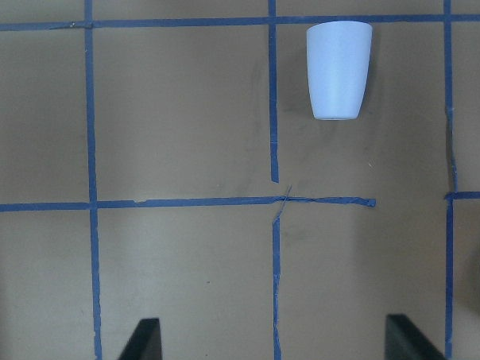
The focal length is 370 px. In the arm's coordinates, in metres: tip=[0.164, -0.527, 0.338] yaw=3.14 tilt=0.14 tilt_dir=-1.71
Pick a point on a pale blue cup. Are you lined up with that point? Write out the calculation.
Pale blue cup: at (338, 44)
Going straight down, the gripper lands at: (248, 240)
Error right in the image ≈ 0.108 m
Error up in the image ≈ 0.233 m
Image right, in the arm's axes = (cos(yaw), sin(yaw)) = (cos(3.14), sin(3.14)) = (-1.000, 0.002)
Image up, in the arm's axes = (-sin(yaw), cos(yaw)) = (-0.002, -1.000)
Move = error right × image right + error up × image up = 0.108 × (-1.000, 0.002) + 0.233 × (-0.002, -1.000) = (-0.108, -0.233) m
Target = tip + move = (0.164, -0.527) + (-0.108, -0.233) = (0.056, -0.760) m
Length of the move = √((-0.108)² + (-0.233)²) = 0.257 m
Lined up (within 0.02 m)? 0.257 ≥ 0.02, so no
